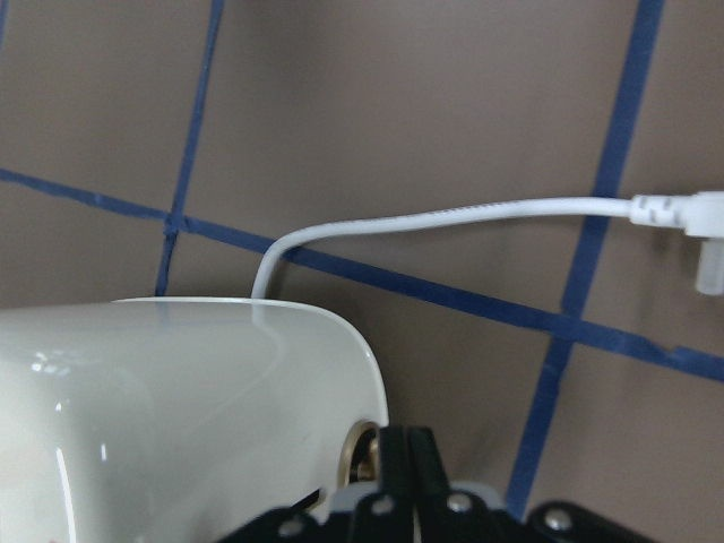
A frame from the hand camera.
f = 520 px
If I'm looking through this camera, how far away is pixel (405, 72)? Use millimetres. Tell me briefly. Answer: The range from the camera to pixel (405, 72) is 264 mm.
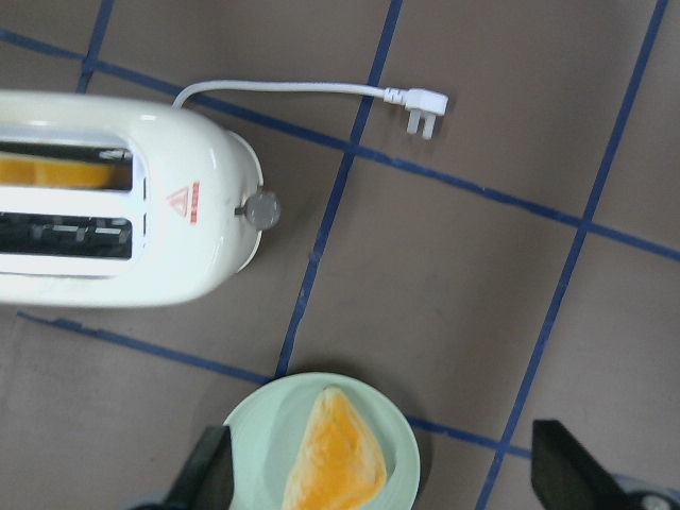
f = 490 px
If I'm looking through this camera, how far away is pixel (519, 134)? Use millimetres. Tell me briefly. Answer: The range from the camera to pixel (519, 134) is 462 mm.
